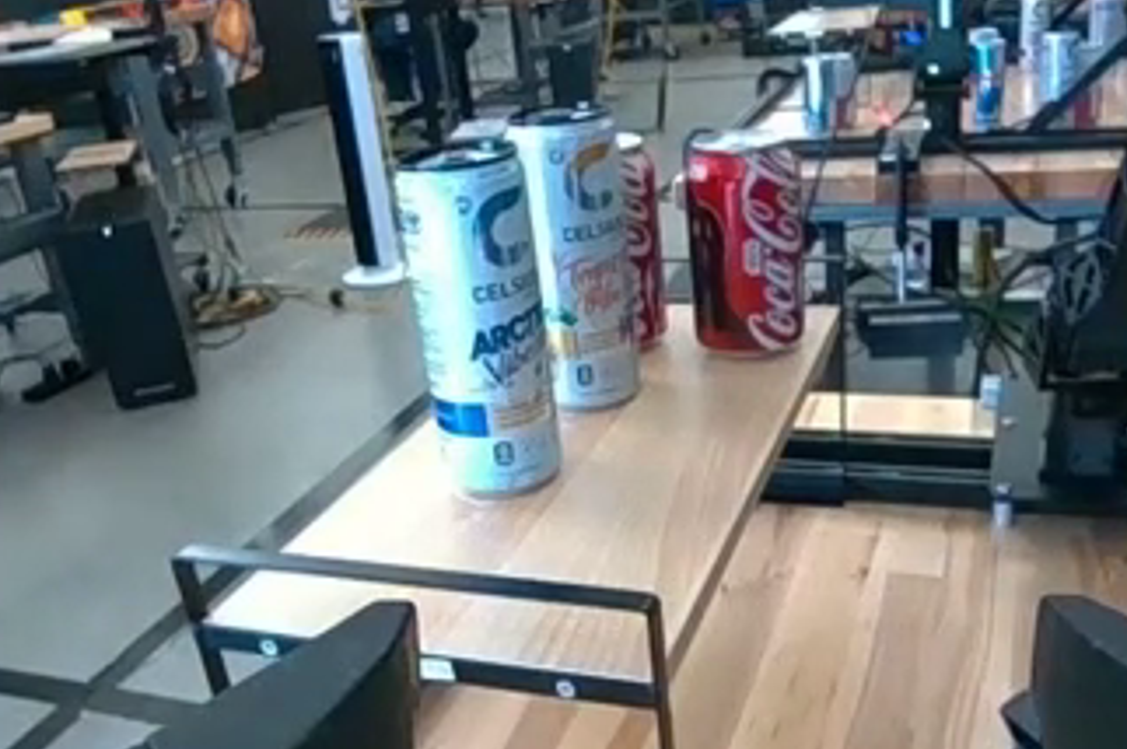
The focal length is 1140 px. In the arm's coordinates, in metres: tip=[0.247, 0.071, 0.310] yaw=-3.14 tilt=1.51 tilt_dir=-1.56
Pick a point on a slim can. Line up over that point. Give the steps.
Slim can: at (460, 187)
Going straight down, the gripper lands: below the image
Error right in the image ≈ -0.084 m
Error up in the image ≈ 0.388 m
Image right, in the arm's axes = (cos(yaw), sin(yaw)) = (cos(-3.14), sin(-3.14)) = (-1.000, -0.002)
Image up, in the arm's axes = (-sin(yaw), cos(yaw)) = (0.002, -1.000)
Move = error right × image right + error up × image up = -0.084 × (-1.000, -0.002) + 0.388 × (0.002, -1.000) = (0.085, -0.388) m
Goal = tip + move = (0.247, 0.071) + (0.085, -0.388) = (0.332, -0.317) m
Length of the move = √(0.085² + (-0.388)²) = 0.397 m
Lined up before the move (within 0.02 m)? 0.397 ≥ 0.02, so no
